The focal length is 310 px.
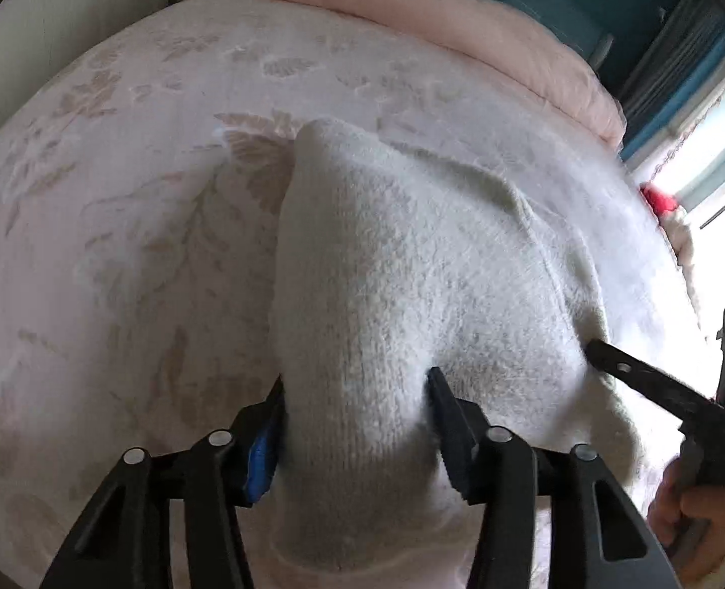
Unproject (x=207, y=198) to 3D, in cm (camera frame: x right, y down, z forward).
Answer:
(-9.8, -6.1, 17.2)

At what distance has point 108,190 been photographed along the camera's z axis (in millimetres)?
146

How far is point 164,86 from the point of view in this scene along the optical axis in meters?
0.206

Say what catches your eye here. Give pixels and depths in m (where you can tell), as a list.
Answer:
- pink floral bedspread (107, 222): 0.139 m
- pink duvet (434, 26)
- cream knitted garment (409, 293): 0.105 m

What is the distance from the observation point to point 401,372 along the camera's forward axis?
0.088 metres

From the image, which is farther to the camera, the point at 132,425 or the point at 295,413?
the point at 132,425

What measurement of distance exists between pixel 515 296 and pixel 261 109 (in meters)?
0.250

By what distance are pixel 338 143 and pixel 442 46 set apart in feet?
2.510

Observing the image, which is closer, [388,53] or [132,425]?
[132,425]

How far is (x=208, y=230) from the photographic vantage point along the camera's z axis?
0.536ft

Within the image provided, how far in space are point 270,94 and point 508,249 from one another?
10.03 inches

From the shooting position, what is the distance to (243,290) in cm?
15.7

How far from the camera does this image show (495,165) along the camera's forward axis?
32.9cm

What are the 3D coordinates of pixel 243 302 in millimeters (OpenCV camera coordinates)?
(-62, 4, 154)

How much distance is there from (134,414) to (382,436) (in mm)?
117

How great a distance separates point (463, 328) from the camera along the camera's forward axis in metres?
0.114

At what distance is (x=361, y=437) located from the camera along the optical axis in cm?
7.5

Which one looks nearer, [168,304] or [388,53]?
[168,304]
